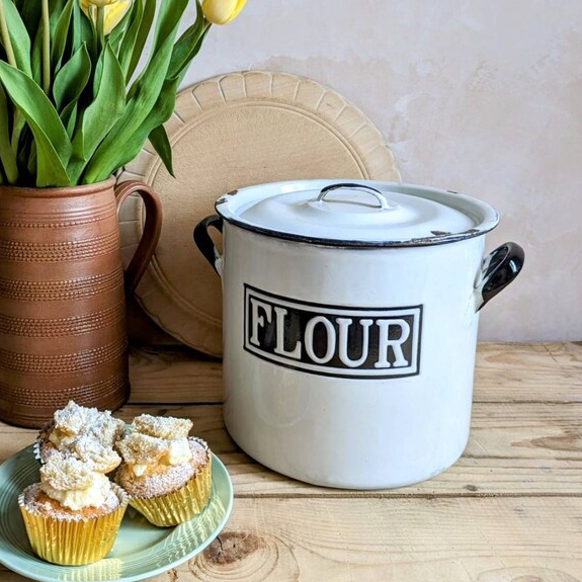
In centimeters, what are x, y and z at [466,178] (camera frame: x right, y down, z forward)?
(21, -13, 89)

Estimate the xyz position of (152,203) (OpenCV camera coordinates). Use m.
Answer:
(-0.14, -0.09, 0.77)

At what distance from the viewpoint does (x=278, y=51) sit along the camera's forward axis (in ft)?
2.78

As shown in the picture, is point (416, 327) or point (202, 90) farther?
point (202, 90)

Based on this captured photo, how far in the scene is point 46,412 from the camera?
0.73 metres

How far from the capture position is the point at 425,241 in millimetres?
580

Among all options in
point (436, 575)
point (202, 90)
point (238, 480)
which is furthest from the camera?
point (202, 90)

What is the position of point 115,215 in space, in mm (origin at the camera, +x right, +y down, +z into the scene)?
(-169, -73, 731)

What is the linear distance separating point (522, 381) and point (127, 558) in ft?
1.65

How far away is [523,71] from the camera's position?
2.83ft

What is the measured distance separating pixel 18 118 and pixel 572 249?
0.65 metres

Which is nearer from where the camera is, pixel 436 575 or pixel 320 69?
pixel 436 575

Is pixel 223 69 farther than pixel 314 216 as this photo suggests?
Yes

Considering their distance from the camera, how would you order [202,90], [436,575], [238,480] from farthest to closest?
[202,90]
[238,480]
[436,575]

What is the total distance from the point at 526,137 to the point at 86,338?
0.55m

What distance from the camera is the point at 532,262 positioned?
0.93 meters

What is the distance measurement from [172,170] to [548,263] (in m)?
0.47

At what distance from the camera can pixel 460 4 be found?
2.75ft

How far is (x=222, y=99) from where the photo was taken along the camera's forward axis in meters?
0.84

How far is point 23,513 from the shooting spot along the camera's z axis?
20.9 inches

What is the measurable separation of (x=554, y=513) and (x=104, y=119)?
0.50 m

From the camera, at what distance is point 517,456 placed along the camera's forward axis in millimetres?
714

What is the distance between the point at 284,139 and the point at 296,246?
0.29 m
